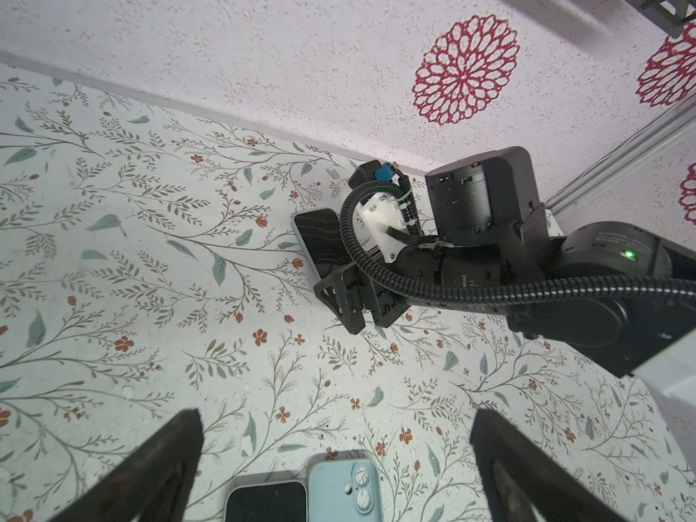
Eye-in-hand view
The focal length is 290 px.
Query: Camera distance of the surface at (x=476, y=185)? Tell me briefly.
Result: Looks like 203 millimetres.
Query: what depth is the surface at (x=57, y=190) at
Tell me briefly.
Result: The depth is 313 millimetres.
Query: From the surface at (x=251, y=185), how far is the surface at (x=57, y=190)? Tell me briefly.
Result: Estimated: 214 millimetres.
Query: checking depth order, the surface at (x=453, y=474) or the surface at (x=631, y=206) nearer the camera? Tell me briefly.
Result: Looks like the surface at (x=453, y=474).
